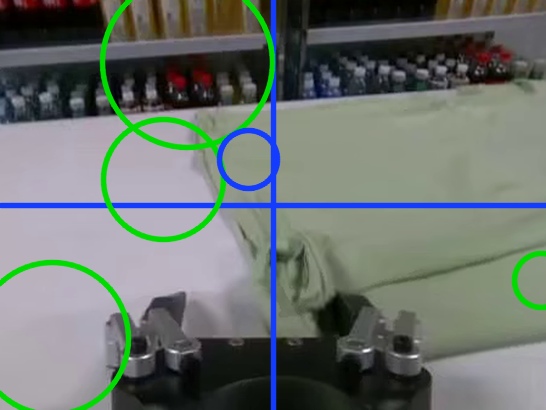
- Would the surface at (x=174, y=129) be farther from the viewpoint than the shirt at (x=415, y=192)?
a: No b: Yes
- b: Yes
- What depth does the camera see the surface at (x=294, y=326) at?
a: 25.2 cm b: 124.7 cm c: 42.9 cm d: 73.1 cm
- a: 25.2 cm
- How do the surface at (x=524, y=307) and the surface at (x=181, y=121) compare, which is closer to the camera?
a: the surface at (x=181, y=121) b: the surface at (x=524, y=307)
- b: the surface at (x=524, y=307)
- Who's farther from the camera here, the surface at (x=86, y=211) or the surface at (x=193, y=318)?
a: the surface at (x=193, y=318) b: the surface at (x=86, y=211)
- b: the surface at (x=86, y=211)
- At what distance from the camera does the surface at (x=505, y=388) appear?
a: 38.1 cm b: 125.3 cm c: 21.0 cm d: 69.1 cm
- c: 21.0 cm
